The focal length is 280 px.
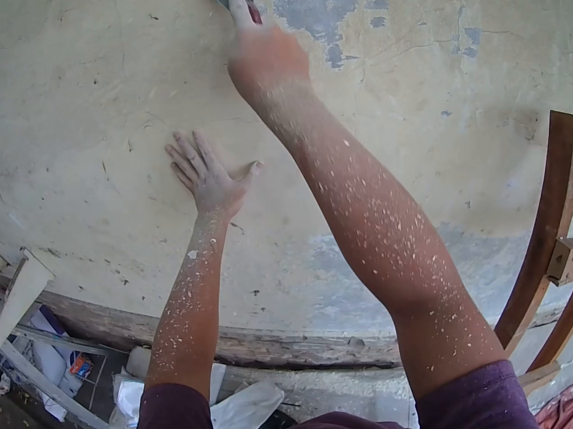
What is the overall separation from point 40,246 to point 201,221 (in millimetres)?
898

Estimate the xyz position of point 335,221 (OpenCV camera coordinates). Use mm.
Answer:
(40, 5, 226)

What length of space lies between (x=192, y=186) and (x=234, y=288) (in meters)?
0.438

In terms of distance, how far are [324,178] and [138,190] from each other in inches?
17.01

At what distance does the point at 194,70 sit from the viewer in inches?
12.72

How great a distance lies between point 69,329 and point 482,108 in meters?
3.284

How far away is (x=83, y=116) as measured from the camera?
36.2 cm

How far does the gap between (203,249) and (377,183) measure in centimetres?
25.6

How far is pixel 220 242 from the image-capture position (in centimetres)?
39.0

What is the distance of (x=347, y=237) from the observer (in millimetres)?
220

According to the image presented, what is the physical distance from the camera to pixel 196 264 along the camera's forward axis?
35.5cm

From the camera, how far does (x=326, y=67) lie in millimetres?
317

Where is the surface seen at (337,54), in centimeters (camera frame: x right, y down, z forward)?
(6.6, -20.0, 30.1)

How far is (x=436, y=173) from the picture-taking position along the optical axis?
421 millimetres

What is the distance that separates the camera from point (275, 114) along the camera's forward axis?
22.2 centimetres

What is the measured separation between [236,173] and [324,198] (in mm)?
263

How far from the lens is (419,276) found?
19.7 centimetres

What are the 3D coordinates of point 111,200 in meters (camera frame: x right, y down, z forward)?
(-0.387, -0.036, 0.525)
